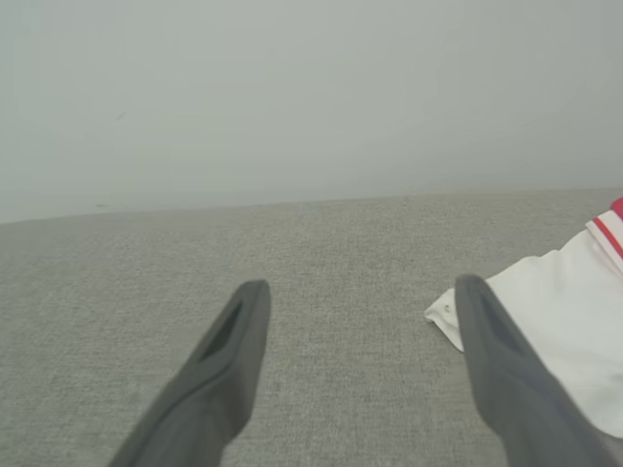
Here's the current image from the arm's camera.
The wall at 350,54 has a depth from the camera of 49.1 centimeters.
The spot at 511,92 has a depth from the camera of 48.4 centimeters.
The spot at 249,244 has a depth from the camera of 33.5 centimeters.
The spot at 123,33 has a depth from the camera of 51.4 centimeters.
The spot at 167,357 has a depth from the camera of 23.9 centimeters.
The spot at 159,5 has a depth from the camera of 49.5 centimeters.
